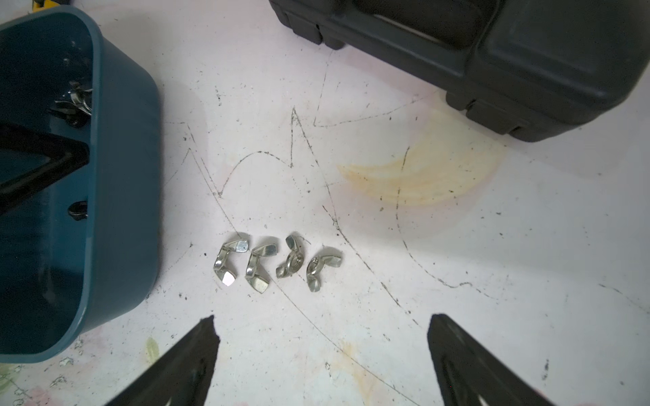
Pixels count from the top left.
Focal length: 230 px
Q: Find the distance between the black case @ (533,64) and the camera. (Unit: cm)
A: It's 11.2 cm away.
Q: How far do I need to slide sideways to line up with the black case? (Unit: cm)
A: Close to 10.4 cm to the right.
Q: Homework: in the wrist camera image, how far above or below the gripper axis is the black case? (Unit: cm)
A: 9.3 cm up relative to the gripper axis.
